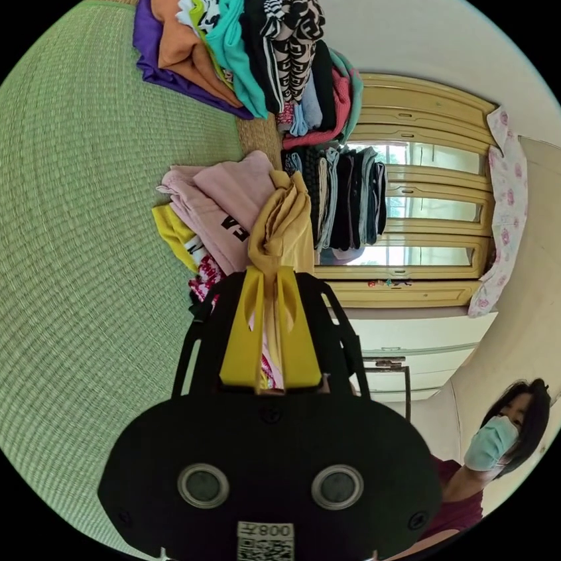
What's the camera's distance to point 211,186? From the look of it, point 211,186 is 24.4 cm from the camera.
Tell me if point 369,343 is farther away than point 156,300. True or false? true
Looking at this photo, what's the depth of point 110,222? The estimated depth of point 110,222 from the camera is 14.4 cm.
